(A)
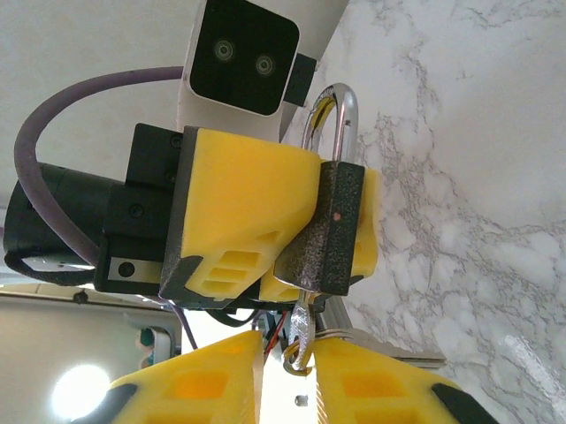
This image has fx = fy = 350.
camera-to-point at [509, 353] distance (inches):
8
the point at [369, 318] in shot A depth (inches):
12
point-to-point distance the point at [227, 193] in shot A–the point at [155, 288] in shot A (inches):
3
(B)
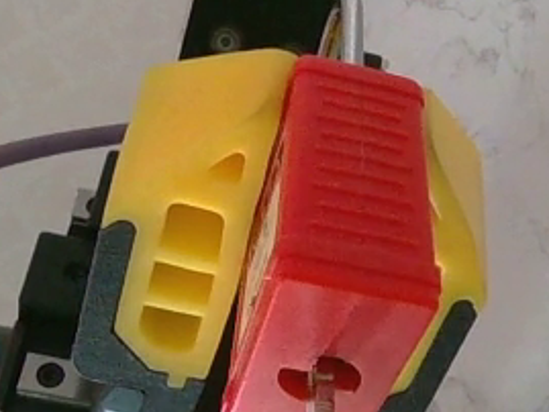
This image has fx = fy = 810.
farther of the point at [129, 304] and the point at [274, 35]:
point at [274, 35]
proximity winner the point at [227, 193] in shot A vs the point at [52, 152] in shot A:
point at [227, 193] in shot A
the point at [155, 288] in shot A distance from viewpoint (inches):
6
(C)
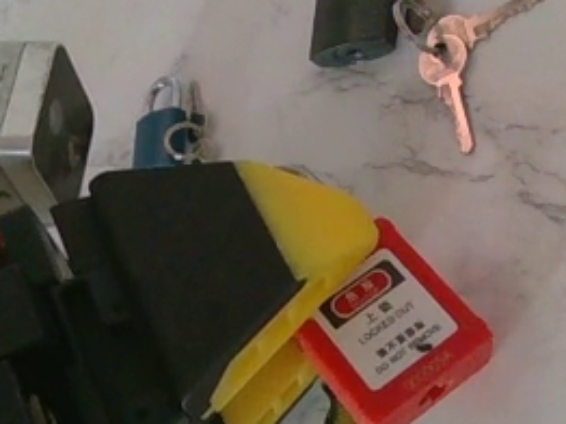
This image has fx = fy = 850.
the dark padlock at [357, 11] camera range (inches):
11
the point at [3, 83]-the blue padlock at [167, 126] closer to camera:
point at [3, 83]
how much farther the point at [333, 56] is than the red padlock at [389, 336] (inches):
3
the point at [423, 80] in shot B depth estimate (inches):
20
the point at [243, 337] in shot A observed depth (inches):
3
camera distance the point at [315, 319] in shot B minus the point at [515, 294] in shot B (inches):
-10
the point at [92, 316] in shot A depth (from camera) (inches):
119
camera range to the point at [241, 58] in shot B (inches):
5
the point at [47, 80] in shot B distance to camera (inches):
28
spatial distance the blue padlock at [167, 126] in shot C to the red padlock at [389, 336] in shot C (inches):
6
